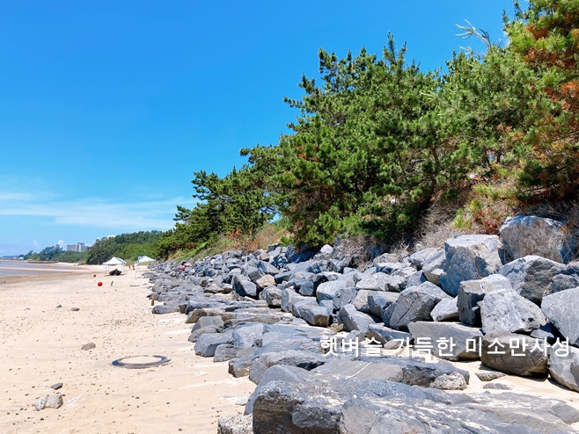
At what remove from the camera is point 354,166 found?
12707mm

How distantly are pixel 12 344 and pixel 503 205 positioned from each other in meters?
9.21

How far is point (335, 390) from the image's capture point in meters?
3.27

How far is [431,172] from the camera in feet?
33.9

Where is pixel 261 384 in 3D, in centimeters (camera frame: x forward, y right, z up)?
(347, -22, -131)

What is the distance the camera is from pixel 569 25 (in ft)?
21.2

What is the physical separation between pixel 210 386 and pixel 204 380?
1.05 ft

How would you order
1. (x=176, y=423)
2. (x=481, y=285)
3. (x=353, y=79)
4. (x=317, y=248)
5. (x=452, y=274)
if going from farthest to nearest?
(x=353, y=79)
(x=317, y=248)
(x=452, y=274)
(x=481, y=285)
(x=176, y=423)

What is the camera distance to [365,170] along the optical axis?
13.0 metres

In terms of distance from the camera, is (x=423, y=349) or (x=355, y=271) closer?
(x=423, y=349)

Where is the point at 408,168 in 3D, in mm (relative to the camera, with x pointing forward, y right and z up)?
(11473, 3047, 1250)

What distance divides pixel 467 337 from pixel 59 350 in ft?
22.0

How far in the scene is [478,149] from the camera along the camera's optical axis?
31.4ft

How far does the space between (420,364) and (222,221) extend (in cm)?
2800

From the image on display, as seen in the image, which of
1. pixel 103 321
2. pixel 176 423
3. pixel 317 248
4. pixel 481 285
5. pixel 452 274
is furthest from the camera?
pixel 317 248

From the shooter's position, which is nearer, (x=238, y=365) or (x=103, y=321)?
(x=238, y=365)

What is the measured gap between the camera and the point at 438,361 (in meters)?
4.97

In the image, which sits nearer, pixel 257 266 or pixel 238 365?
pixel 238 365

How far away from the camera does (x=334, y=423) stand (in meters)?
3.00

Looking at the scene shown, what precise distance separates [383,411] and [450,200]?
8153mm

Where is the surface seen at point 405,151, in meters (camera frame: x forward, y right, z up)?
(11.16, 2.88, 1.63)

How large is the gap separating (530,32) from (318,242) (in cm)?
878

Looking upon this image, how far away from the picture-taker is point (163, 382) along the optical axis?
5.40 metres
